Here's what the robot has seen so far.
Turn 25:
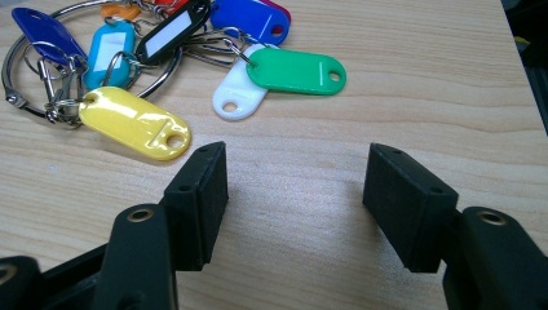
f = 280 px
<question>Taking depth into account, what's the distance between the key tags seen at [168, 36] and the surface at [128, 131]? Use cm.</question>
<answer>~5.4 cm</answer>
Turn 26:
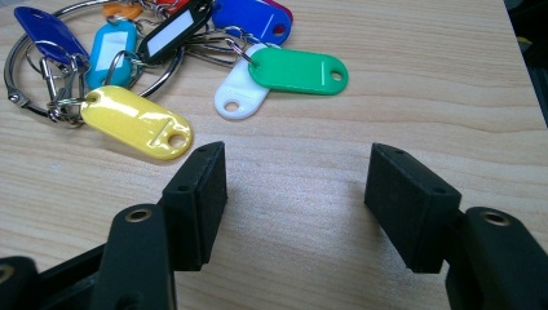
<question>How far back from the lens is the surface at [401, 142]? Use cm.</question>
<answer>~12.1 cm</answer>
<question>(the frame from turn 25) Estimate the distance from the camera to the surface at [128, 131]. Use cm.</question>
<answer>~11.5 cm</answer>
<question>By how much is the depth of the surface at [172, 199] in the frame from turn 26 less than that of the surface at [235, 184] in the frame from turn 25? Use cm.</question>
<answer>4.7 cm</answer>
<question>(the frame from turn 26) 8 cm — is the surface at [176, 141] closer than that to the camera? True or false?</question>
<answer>False</answer>
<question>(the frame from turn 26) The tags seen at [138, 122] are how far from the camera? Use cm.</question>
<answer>~11.6 cm</answer>
